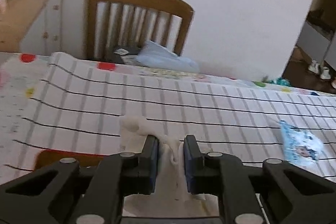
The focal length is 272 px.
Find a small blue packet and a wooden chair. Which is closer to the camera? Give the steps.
Small blue packet: at (300, 145), depth ≈ 49.0 cm
Wooden chair: at (136, 19), depth ≈ 117.0 cm
Comparison: 49.0 < 117.0
Closer: small blue packet
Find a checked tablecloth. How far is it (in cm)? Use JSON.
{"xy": [209, 100], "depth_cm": 57.0}
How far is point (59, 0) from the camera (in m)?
1.04
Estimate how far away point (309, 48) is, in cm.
280.9
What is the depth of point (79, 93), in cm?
49.6
